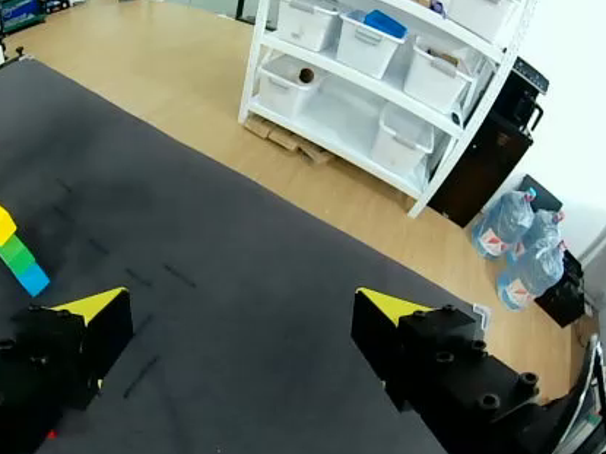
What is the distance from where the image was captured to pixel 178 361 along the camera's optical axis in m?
0.27

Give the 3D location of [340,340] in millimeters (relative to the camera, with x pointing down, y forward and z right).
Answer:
(132, 341, 47)

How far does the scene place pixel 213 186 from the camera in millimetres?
419

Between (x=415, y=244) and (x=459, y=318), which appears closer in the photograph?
(x=459, y=318)

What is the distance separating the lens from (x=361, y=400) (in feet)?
0.99

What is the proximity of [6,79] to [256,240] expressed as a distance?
0.72 m

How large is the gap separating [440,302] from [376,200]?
1261mm

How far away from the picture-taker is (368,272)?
0.41 m

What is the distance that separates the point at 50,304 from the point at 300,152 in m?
1.56

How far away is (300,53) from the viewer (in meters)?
1.28

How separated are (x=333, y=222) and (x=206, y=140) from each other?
79.6 centimetres

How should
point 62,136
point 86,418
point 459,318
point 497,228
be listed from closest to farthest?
1. point 459,318
2. point 86,418
3. point 62,136
4. point 497,228

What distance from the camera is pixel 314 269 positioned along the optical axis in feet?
1.27

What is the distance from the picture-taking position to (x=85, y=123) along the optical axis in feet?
1.36

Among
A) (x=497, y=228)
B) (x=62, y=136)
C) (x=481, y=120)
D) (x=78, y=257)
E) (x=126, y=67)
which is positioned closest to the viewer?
(x=78, y=257)

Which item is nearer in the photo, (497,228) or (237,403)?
(237,403)

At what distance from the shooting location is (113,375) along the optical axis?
9.29 inches

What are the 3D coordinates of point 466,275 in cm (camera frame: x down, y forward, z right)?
(28.3, 149.5, 89.0)

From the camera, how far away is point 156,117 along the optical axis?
61.22 inches

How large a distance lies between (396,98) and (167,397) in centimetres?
137.4

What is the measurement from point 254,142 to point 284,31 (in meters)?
0.64

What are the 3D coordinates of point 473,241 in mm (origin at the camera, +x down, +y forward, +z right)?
(118, 1648, 1027)
